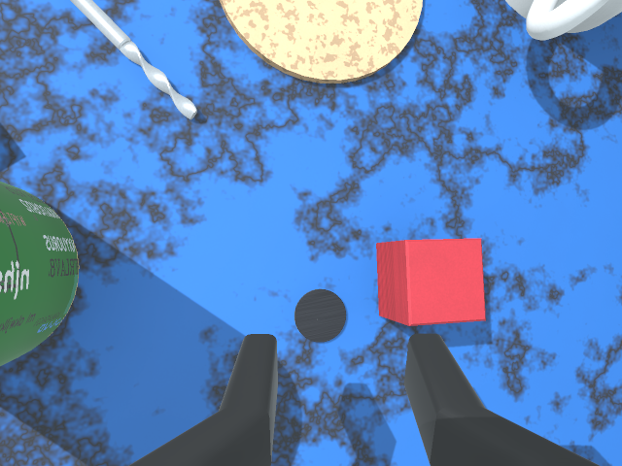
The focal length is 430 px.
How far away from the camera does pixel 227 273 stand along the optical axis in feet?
0.57

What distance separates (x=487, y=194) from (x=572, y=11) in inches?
3.08

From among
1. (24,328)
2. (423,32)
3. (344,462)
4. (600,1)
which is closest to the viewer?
(24,328)

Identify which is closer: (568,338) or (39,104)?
(39,104)

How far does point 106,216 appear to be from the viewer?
6.50 inches

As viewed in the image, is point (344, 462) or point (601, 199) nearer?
point (344, 462)

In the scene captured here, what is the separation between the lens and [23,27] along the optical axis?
0.16 metres

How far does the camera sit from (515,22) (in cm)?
21.0

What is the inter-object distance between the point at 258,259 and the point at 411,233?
0.227 ft

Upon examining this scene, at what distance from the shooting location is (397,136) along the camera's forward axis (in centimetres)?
19.3

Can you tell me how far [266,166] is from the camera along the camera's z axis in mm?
179

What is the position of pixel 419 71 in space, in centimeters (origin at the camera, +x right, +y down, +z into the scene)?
(5.0, -7.4, 19.7)

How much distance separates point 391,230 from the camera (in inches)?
7.46

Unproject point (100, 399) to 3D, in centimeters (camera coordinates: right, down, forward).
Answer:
(-7.9, 6.2, 16.1)

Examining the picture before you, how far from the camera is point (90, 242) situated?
6.43 inches

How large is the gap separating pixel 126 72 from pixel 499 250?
0.18m

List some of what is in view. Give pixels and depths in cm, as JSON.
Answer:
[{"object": "cube", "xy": [431, 281], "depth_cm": 15.8}, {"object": "coin", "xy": [320, 316], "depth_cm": 17.8}]

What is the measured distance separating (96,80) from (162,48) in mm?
29
